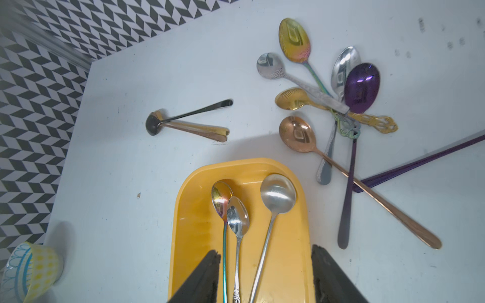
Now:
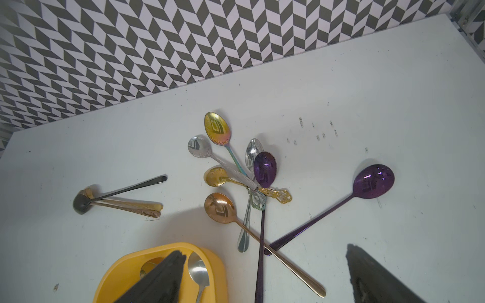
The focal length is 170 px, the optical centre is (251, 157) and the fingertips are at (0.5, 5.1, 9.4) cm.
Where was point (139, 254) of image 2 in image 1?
[215, 167]
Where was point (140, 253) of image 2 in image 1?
[217, 166]
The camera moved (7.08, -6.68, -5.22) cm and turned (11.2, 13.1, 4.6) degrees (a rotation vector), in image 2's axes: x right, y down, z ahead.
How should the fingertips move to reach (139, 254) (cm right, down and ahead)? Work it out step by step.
Match in image 1: (215, 167)
Lens distortion: small, but non-square pixels can throw off triangulation
Depth ≈ 22.1 cm
Right of the camera ≈ -14.8 cm
Down from the camera ≈ 11.9 cm
From the fingertips = (right, down, depth) - fingertips = (-14.8, 11.9, 22.1) - (0.5, 5.1, 9.4) = (-15.3, 6.8, 12.7) cm
Between the fingers? no
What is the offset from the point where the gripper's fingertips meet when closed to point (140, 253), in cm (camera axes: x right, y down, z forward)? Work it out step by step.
Match in image 1: (217, 166)
Lens distortion: small, but non-square pixels can throw off triangulation
Depth ≈ 22.0 cm
Right of the camera ≈ -14.6 cm
Down from the camera ≈ 11.7 cm
From the fingertips = (right, down, depth) - fingertips = (-14.6, 11.7, 22.0) - (0.5, 5.1, 9.4) = (-15.1, 6.6, 12.6) cm
Between the fingers? no
